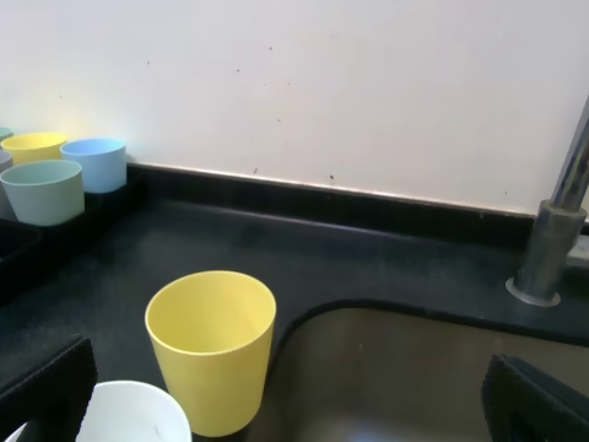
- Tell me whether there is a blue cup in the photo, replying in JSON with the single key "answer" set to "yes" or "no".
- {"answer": "yes"}
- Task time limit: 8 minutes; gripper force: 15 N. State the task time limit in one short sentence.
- The task time limit is 8 minutes.
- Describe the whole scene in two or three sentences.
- A dark countertop with a sink basin set into it runs along a pale, speckled wall. Several cups in colours such as yellow, blue, green and white are on the left side, some of them grouped at the back. Dark gripper fingers show at the lower left and lower right edges.
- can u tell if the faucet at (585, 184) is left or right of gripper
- right
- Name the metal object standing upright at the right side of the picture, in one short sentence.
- It looks like the base of a faucet.
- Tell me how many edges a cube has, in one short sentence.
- A cube has 12 edges.
